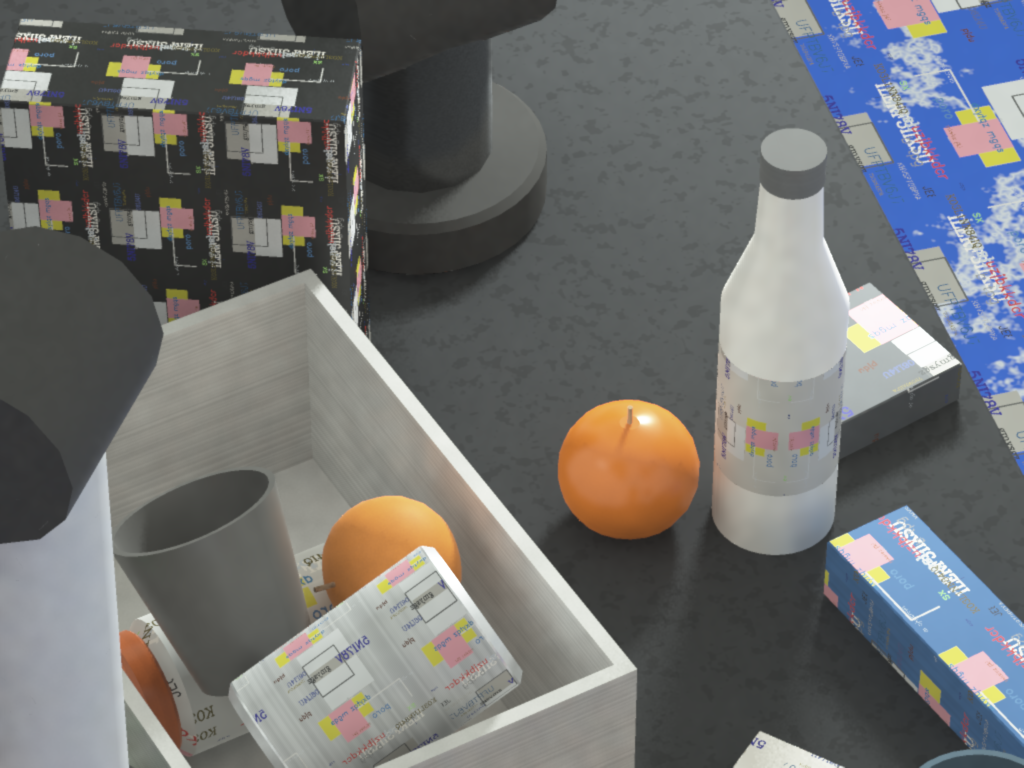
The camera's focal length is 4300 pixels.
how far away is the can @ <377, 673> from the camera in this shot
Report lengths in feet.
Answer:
6.0 feet
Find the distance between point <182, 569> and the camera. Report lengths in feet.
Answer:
6.1 feet
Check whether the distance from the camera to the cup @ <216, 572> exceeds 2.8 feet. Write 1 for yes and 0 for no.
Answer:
1
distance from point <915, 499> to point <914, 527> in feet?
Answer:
0.2 feet
